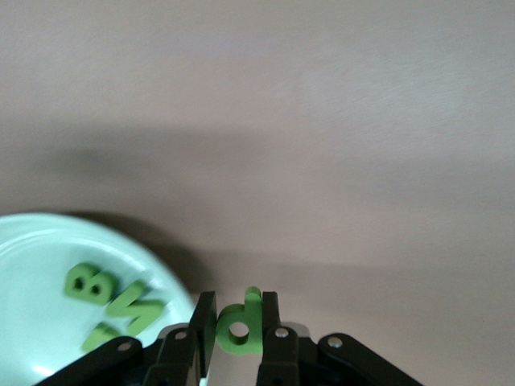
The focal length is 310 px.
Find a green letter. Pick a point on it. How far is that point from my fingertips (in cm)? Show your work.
Where the fingertips would meet: pixel (238, 307), depth ~ 16.4 cm
Green letter: pixel (88, 285), depth ~ 20.9 cm
Ahead = object depth - fingertip depth = 20.9 - 16.4 = 4.5 cm
Right of the fingertips ~ -10.4 cm
Down from the fingertips ~ 0.2 cm
Distance = sqrt(ahead**2 + right**2 + down**2) = sqrt(4.5**2 + (-10.4)**2 + 0.2**2) = 11.3 cm
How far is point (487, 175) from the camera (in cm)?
20.4
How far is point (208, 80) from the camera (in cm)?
19.3
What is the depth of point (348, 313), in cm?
22.7
